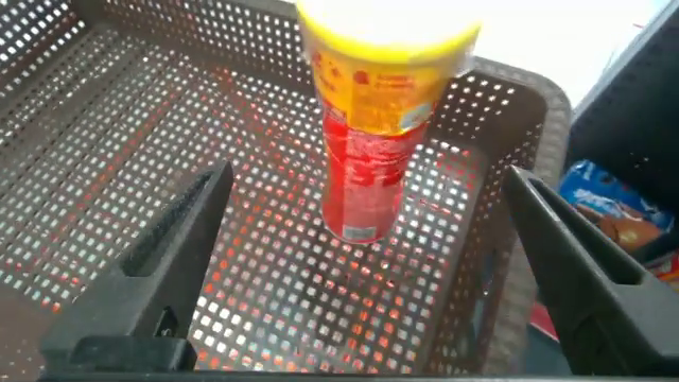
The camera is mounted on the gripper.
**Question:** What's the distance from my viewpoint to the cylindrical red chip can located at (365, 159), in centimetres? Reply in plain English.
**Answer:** From where the picture was taken, the cylindrical red chip can located at (365, 159) is about 16.6 centimetres away.

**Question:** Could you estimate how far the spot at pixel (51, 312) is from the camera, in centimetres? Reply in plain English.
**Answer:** Looking through the camera, the spot at pixel (51, 312) is about 28.6 centimetres away.

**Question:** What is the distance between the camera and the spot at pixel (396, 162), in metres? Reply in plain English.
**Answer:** The estimated depth of the spot at pixel (396, 162) from the camera is 0.172 metres.

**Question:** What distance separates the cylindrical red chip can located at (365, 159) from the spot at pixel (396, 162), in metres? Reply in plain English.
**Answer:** The distance of the cylindrical red chip can located at (365, 159) from the spot at pixel (396, 162) is about 0.017 metres.

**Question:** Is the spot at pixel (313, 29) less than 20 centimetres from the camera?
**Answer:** yes

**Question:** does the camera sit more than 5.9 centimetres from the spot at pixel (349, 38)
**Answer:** yes

